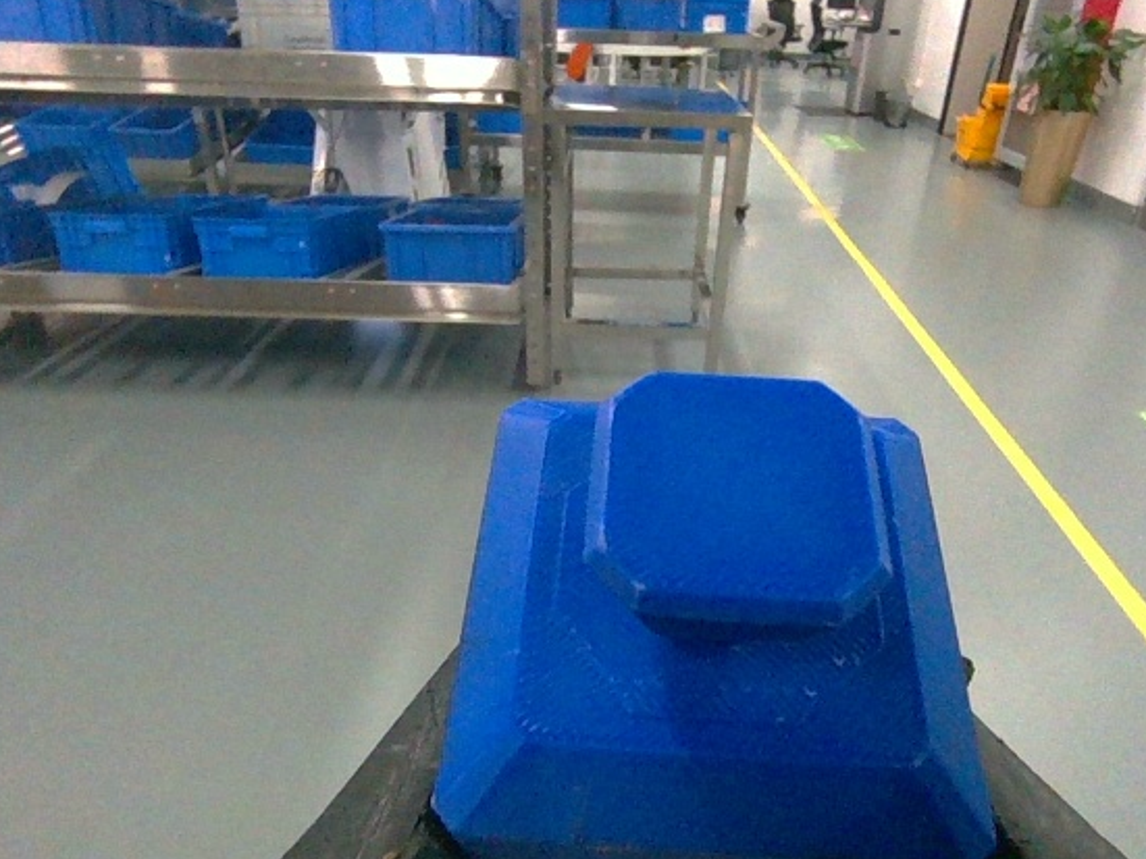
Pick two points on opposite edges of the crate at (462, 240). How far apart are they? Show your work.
Physical size ≈ 35.1 cm
Opposite edges: (385, 240), (523, 240)
Size in the image = 523 − 385 = 138 px
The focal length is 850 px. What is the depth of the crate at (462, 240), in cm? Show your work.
Distance = focal length × physical size ÷ size in the image = 850 × 35.1 ÷ 138 = 216.2 cm
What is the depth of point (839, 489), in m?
0.064
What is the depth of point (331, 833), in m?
0.065
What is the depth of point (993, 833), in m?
0.066
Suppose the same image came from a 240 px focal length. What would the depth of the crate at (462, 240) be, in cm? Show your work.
Distance = focal length × physical size ÷ size in the image = 240 × 35.1 ÷ 138 = 61.0 cm
